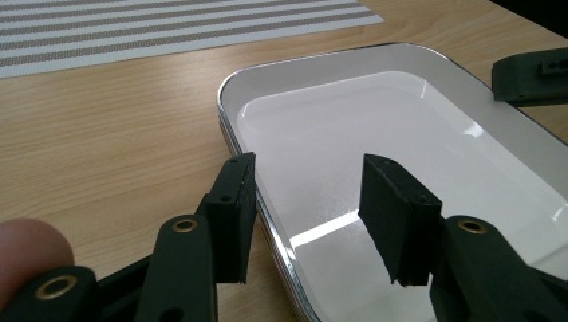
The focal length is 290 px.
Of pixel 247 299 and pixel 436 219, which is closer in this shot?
pixel 436 219

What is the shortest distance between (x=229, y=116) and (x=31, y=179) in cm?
10.2

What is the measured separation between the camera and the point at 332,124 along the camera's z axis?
0.547ft

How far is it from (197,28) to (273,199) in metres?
0.194

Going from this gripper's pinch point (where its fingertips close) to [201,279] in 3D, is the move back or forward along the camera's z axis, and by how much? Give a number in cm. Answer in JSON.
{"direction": "back", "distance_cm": 6.3}

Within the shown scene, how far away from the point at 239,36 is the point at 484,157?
20.5 centimetres

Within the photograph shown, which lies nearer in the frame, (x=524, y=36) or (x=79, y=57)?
(x=79, y=57)

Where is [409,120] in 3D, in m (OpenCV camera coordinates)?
(0.077, -0.024, 0.175)

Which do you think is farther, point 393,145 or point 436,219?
point 393,145

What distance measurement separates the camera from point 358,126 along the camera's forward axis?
0.547 ft

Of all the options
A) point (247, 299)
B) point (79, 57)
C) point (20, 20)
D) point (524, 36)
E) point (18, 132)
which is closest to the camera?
point (247, 299)

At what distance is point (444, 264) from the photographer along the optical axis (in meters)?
0.062

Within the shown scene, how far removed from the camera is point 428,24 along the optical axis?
301 mm

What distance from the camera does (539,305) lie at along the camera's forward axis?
43mm

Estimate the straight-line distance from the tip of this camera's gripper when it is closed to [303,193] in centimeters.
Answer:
2.4

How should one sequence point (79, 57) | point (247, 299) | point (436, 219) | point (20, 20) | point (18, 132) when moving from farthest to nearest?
point (20, 20) → point (79, 57) → point (18, 132) → point (247, 299) → point (436, 219)

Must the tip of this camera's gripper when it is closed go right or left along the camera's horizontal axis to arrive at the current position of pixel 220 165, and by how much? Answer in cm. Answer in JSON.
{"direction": "left", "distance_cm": 4.4}

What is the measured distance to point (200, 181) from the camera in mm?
150

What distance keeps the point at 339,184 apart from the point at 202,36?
0.605 ft

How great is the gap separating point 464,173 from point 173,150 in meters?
0.162

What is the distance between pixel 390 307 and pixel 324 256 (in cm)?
2.9

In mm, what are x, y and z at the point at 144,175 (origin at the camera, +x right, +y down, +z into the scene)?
(-72, 8, 149)

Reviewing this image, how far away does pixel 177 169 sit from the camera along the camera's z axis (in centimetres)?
15.3

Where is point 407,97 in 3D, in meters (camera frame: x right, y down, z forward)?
(0.080, -0.041, 0.186)

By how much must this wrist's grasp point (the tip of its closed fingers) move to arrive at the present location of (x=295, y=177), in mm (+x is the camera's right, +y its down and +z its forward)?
(-4, 2, 30)

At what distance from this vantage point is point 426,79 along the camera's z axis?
193mm

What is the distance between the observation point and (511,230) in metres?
0.135
